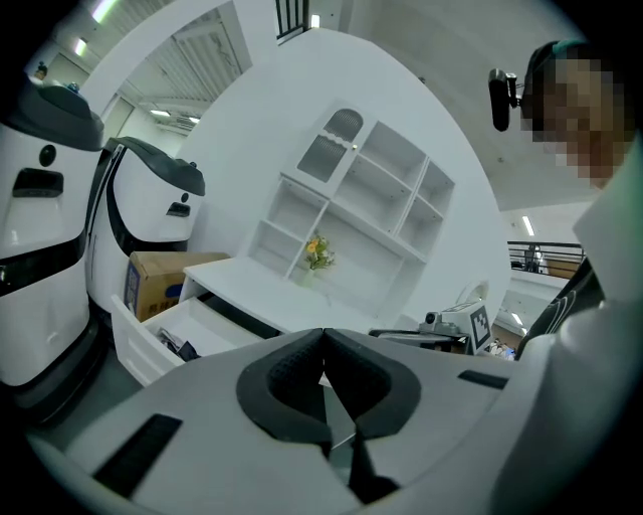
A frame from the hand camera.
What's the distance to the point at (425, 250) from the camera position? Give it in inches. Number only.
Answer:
35.3
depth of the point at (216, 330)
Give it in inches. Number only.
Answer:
18.5
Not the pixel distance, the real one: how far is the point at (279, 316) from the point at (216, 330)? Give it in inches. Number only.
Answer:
10.4
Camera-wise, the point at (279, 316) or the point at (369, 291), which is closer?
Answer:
point at (279, 316)
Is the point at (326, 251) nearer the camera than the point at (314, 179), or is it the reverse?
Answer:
point at (314, 179)
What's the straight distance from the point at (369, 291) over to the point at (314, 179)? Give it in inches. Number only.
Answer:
33.5
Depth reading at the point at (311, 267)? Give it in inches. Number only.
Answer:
36.9
